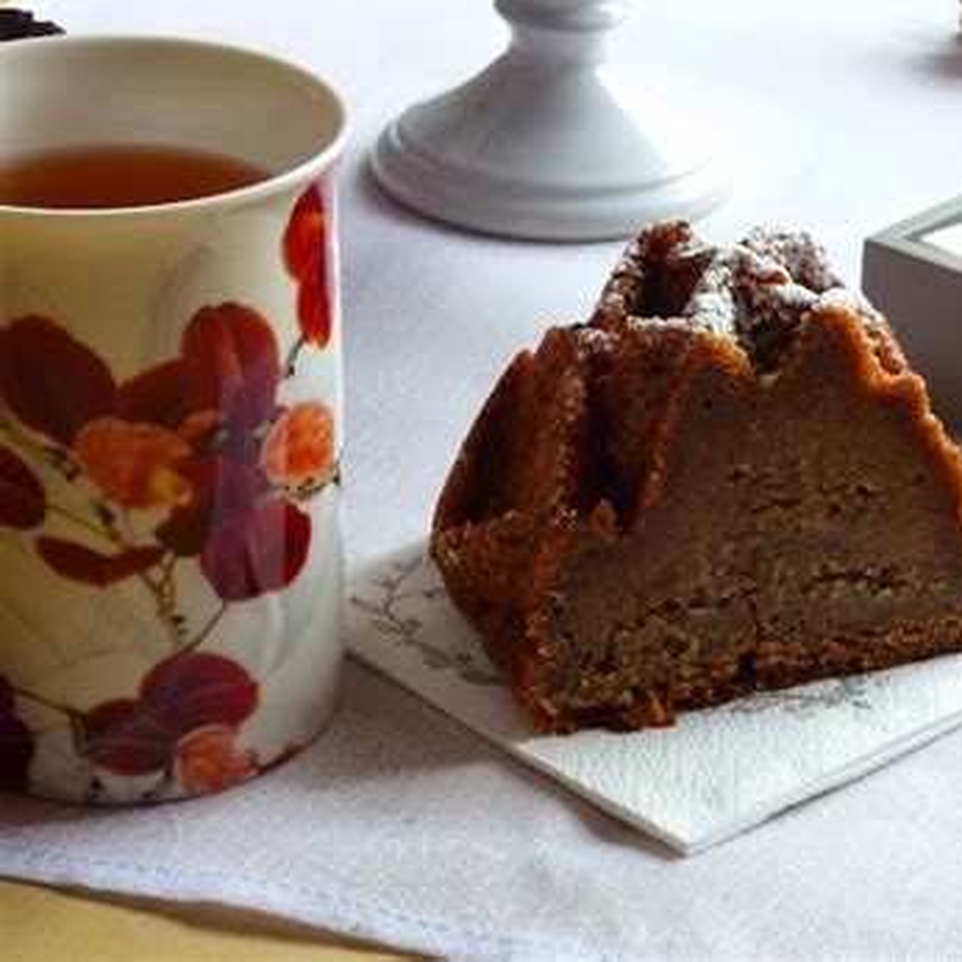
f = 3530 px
Measured across, the brown cake slice seen at x=713, y=496 comes to 3.9 inches.
The camera's distance to the white paper napkin seen at x=727, y=738 comes out to 29.2 inches.
The brown cake slice seen at x=713, y=496 is at a depth of 29.1 inches.
